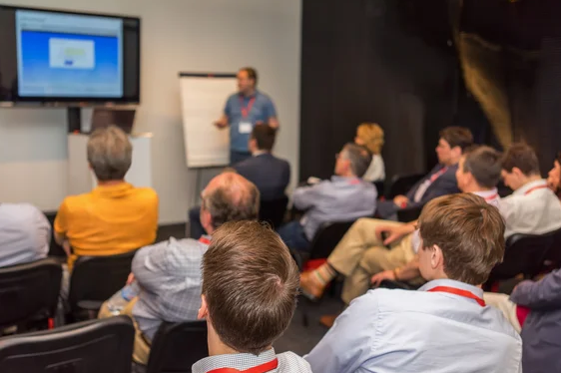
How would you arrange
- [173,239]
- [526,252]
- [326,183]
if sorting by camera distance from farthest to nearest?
[326,183], [526,252], [173,239]

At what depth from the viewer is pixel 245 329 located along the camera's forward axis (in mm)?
1104

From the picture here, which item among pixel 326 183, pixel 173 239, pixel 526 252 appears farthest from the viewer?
pixel 326 183

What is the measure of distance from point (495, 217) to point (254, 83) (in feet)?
16.1

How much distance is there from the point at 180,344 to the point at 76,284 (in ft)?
2.52

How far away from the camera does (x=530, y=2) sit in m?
5.04

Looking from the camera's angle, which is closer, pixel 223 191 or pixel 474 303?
pixel 474 303

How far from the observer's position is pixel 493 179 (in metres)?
3.24

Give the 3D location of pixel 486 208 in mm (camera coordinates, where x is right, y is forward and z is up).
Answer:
(614, 1731, -67)

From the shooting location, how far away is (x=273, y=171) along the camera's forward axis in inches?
178

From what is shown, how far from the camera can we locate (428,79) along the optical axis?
5986 mm

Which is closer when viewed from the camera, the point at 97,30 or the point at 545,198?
the point at 545,198

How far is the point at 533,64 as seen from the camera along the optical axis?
5.06 metres

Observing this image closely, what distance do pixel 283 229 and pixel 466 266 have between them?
2688 millimetres

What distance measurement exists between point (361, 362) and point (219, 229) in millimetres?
585

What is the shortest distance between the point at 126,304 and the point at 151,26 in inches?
176

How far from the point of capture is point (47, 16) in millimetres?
5290

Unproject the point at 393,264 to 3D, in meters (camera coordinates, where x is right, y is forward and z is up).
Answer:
(0.68, 3.48, -0.47)

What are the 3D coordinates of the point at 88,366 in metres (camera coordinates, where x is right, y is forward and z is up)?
(-0.60, 1.81, -0.56)

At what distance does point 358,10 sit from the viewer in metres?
6.73

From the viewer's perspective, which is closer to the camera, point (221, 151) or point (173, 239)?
point (173, 239)

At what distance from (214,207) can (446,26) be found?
4.34 metres

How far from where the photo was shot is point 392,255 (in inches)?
137
